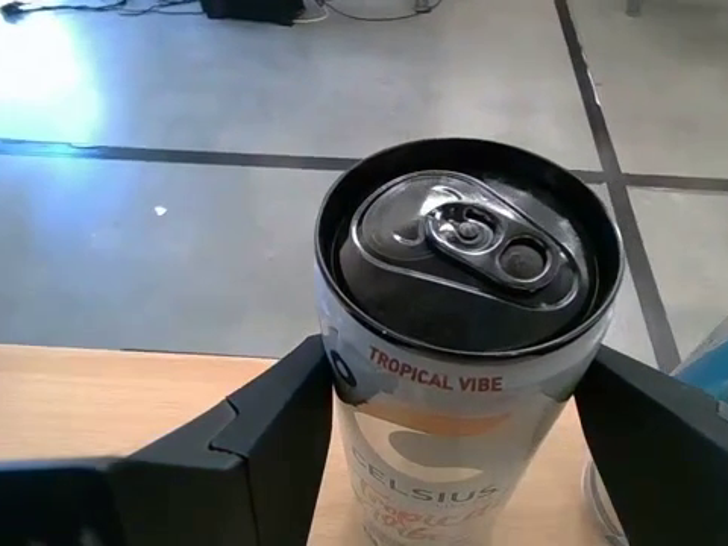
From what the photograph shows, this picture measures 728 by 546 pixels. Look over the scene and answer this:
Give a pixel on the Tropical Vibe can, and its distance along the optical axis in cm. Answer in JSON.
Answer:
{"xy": [460, 328], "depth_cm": 7.7}

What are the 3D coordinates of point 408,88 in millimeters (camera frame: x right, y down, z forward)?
(208, -838, 2228)

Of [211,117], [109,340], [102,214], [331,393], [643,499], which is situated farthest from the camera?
[211,117]

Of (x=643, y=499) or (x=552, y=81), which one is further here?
(x=552, y=81)

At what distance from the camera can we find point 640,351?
1.355m

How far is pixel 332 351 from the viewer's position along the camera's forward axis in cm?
9.1

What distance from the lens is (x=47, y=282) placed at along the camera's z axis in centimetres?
163.6

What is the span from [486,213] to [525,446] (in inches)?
1.81

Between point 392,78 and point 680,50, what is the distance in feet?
5.095

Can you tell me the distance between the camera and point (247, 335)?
1.470 m

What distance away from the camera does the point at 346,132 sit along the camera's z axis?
6.712ft

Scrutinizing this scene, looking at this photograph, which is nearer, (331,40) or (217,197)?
(217,197)

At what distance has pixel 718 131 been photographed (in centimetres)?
198.3

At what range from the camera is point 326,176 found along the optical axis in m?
1.886

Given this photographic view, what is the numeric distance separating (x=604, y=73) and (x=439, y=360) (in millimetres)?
2678

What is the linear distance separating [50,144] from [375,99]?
1303 millimetres

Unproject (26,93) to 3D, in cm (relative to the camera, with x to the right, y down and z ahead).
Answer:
(-143.8, -77.2, 228.1)

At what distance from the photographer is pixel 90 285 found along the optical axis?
1618 millimetres
